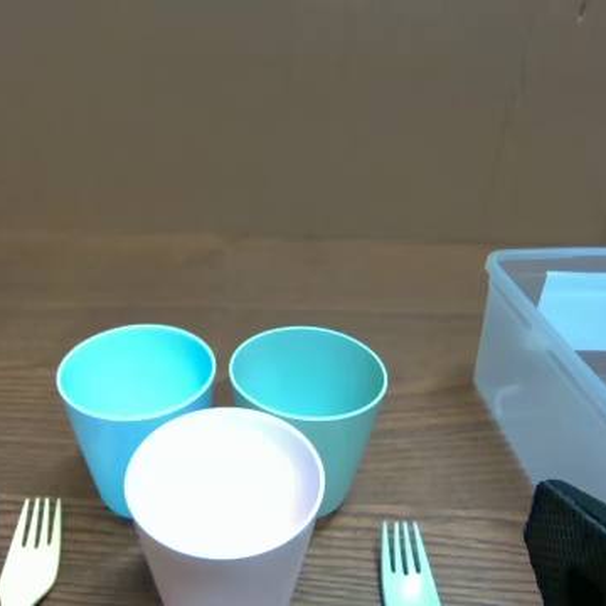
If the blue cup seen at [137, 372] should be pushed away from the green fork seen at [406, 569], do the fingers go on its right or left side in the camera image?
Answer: Right.
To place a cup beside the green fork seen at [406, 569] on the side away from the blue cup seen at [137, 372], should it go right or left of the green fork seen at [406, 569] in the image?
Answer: Right.
